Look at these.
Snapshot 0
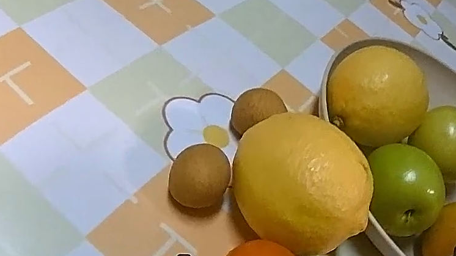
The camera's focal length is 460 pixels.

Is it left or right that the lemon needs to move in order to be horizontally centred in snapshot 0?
left
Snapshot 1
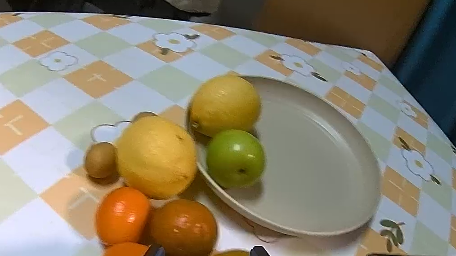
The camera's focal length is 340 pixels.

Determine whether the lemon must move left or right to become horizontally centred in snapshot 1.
right
